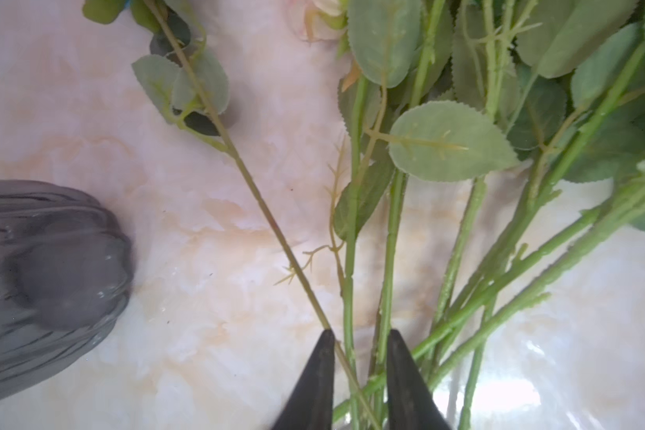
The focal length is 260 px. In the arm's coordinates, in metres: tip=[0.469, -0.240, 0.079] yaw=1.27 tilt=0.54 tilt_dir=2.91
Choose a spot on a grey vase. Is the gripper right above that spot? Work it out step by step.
Grey vase: at (61, 247)
Going straight down, the gripper lands at: (361, 292)
Error right in the picture ≈ -0.145 m
Error up in the picture ≈ 0.030 m
Picture right, in the arm's axes = (cos(yaw), sin(yaw)) = (cos(1.27), sin(1.27)) = (0.296, 0.955)
Picture up, in the arm's axes = (-sin(yaw), cos(yaw)) = (-0.955, 0.296)
Move = error right × picture right + error up × picture up = -0.145 × (0.296, 0.955) + 0.030 × (-0.955, 0.296) = (-0.072, -0.130) m
New position = tip + move = (0.469, -0.240) + (-0.072, -0.130) = (0.397, -0.370) m
Length of the move = √((-0.072)² + (-0.130)²) = 0.149 m
Lined up (within 0.02 m)? 0.149 ≥ 0.02, so no
